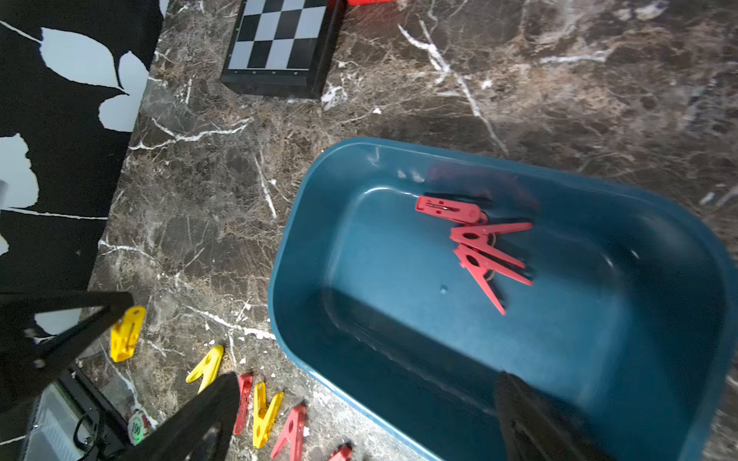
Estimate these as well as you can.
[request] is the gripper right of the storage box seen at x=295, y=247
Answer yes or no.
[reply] Yes.
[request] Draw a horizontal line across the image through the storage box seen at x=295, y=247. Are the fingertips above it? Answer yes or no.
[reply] No.
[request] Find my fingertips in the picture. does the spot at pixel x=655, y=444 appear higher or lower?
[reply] Lower.
